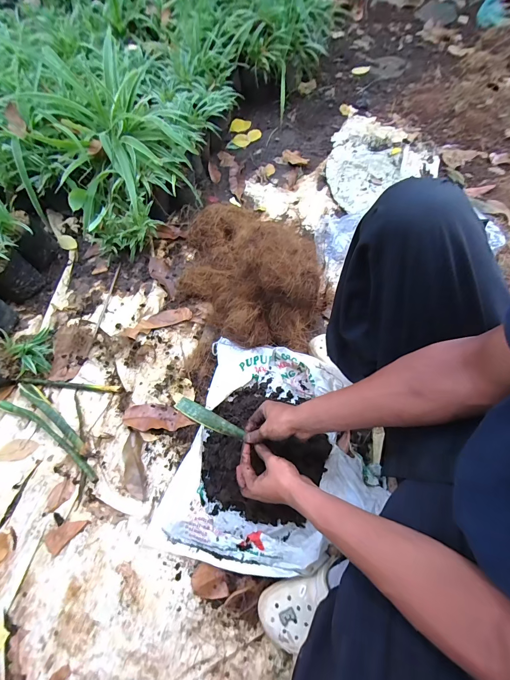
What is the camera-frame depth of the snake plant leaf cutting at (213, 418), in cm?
55.5
